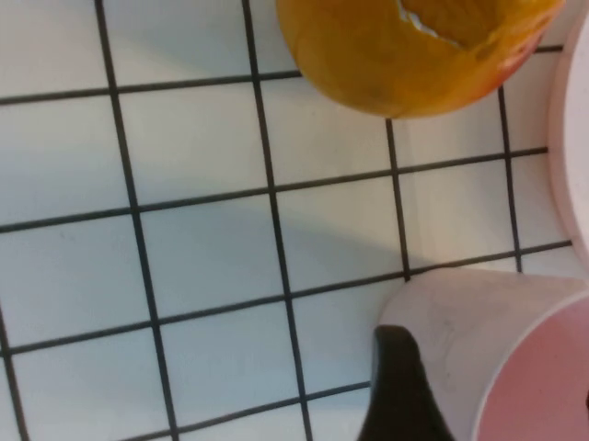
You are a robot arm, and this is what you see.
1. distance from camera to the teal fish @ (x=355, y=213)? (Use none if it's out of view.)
none
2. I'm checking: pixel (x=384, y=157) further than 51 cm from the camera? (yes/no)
no
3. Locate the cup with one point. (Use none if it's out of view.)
(x=459, y=321)
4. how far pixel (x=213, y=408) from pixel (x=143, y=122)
10.3 cm
